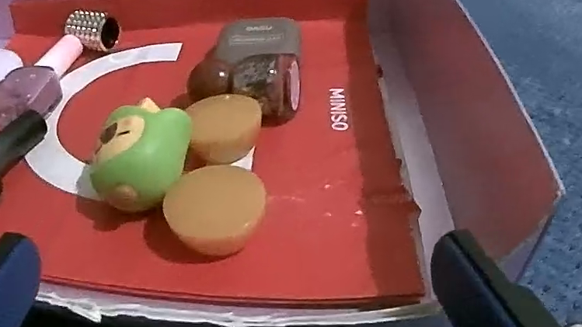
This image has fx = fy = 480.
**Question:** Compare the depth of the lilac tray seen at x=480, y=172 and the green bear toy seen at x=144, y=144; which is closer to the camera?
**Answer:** The lilac tray, it seems.

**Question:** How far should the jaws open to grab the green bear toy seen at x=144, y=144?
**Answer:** About 3.5 centimetres across.

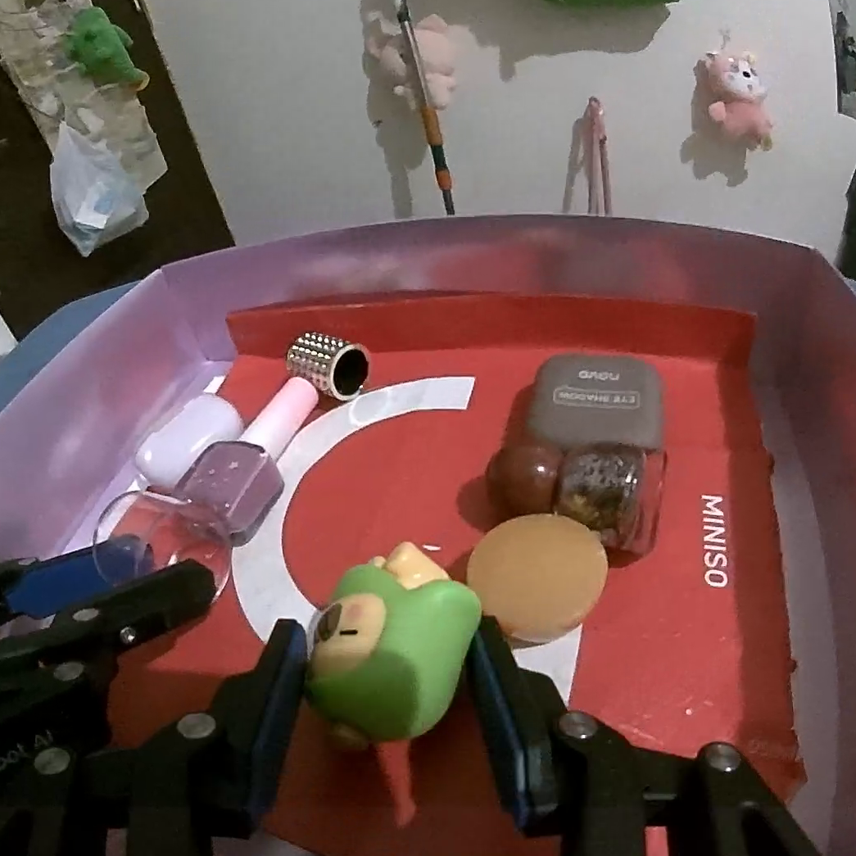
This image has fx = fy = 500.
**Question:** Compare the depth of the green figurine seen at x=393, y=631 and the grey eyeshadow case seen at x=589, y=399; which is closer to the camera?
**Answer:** The green figurine, it seems.

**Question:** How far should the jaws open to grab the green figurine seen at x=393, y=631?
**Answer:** About 3.4 centimetres across.

